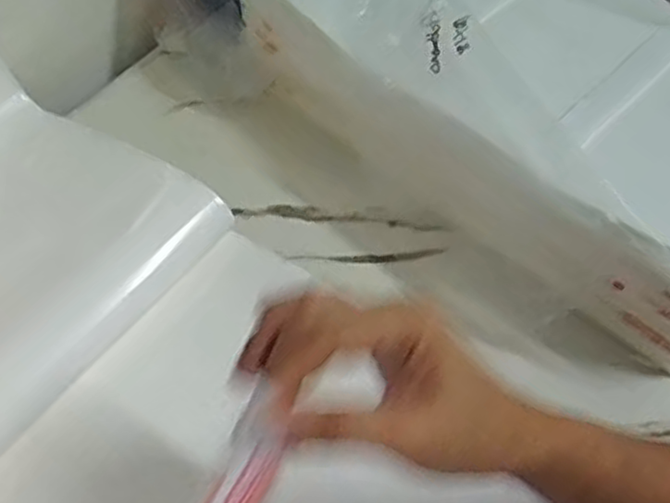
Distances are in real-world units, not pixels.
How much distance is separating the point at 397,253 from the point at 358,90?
13.6 centimetres

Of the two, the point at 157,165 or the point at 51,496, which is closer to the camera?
the point at 51,496

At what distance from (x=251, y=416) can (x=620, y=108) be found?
1.498 ft

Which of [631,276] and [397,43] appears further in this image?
[397,43]

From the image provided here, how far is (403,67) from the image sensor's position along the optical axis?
551 mm

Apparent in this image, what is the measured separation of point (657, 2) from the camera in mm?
604

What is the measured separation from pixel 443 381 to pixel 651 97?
40.6 cm

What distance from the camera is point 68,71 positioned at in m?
0.681

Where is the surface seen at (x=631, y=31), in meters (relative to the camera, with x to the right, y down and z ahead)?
(0.258, -0.192, 0.601)

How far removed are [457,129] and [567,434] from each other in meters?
0.270

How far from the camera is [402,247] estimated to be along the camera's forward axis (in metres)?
0.592

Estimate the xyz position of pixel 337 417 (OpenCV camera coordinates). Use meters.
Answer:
(0.001, 0.063, 0.280)

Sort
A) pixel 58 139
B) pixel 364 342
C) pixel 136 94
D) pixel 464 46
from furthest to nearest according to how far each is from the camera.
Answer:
pixel 136 94, pixel 58 139, pixel 464 46, pixel 364 342

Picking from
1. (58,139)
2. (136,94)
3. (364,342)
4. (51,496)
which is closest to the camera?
(364,342)

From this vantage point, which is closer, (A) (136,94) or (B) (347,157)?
(B) (347,157)

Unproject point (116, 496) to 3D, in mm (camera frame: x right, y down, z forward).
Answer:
(-131, 148, 460)

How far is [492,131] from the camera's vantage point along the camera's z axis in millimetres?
518

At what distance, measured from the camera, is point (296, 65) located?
0.623m

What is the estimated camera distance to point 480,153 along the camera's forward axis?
526 millimetres

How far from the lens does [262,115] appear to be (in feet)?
2.175

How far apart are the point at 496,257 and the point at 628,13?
255 mm

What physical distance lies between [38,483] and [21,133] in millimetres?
302

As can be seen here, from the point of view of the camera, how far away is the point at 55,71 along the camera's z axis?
2.202ft
